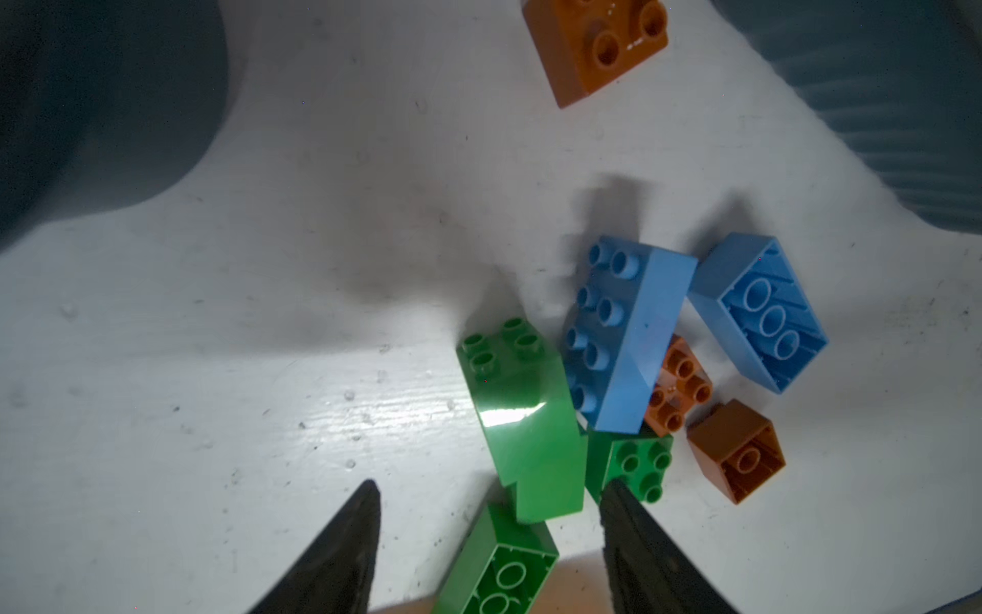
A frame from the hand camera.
**Question:** In a left-right flipped copy of this picture, which side would the green brick @ column 506, row 559 be on relative to the brown lego @ column 734, row 444, right or left?
**Answer:** Right

**Question:** If the photo were rotated 180 degrees, which side of the green brick @ column 506, row 559 would the brown lego @ column 734, row 444 be on, left or right?
**Answer:** Left

